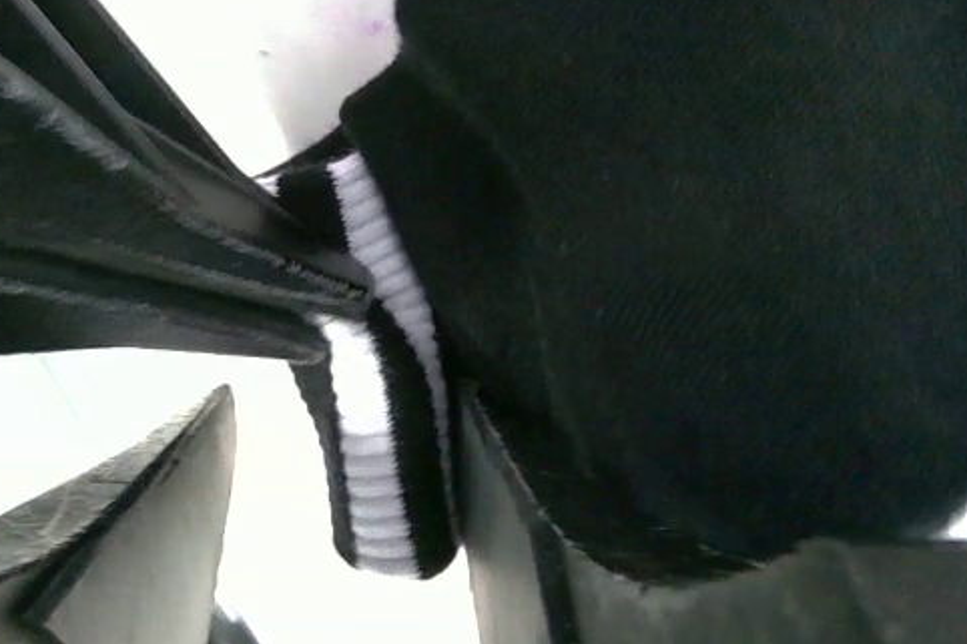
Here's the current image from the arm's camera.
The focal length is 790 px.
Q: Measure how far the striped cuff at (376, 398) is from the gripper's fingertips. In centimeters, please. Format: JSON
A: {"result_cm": 2.6}
